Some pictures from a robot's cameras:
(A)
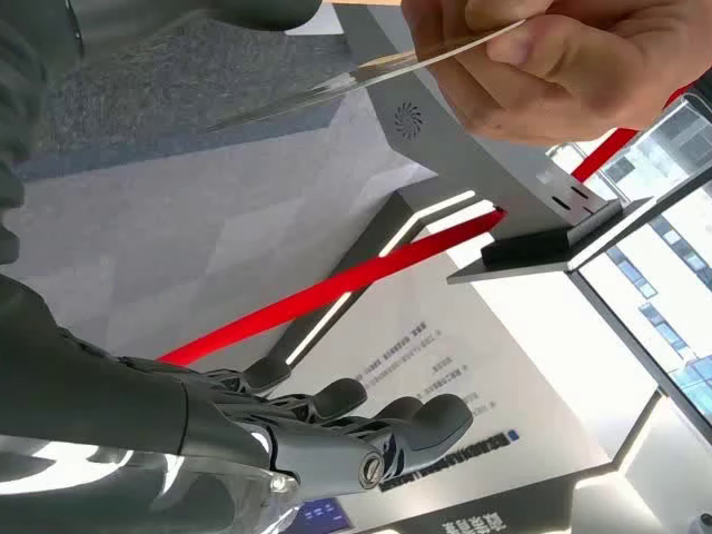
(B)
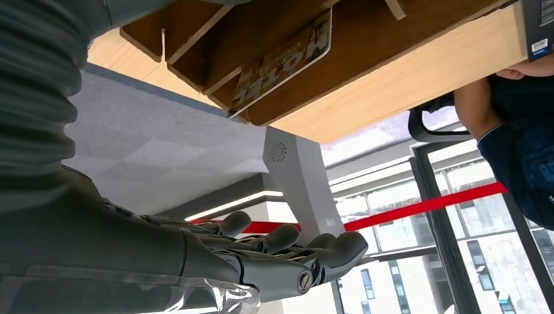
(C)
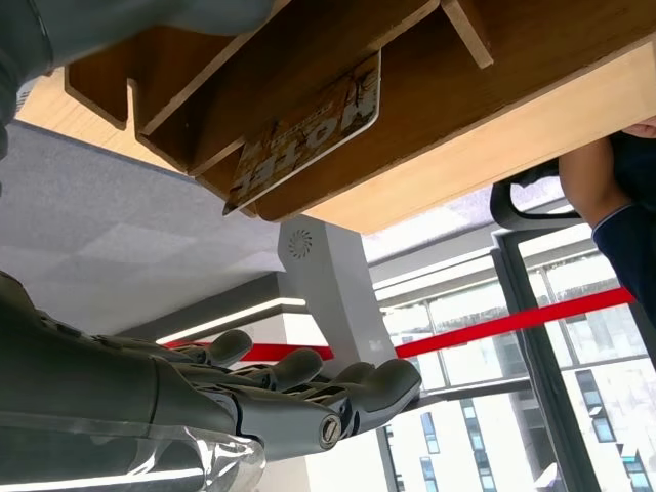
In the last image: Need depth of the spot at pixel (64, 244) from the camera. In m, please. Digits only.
2.41
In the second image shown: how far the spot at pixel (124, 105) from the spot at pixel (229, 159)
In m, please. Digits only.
1.36
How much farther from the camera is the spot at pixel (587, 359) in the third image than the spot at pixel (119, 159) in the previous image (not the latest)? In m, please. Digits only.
1.22
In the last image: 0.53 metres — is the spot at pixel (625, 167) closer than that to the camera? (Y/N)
N.
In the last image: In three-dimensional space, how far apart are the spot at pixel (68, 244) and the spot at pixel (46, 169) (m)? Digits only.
0.84
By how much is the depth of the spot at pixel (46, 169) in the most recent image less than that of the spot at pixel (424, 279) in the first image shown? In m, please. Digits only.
2.09
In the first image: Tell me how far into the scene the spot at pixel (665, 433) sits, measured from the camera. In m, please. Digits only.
3.76
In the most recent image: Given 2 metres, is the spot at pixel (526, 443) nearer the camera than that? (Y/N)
N.
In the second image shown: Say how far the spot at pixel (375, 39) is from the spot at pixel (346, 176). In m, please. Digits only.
4.05
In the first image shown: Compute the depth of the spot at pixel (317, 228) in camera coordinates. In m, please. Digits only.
3.26
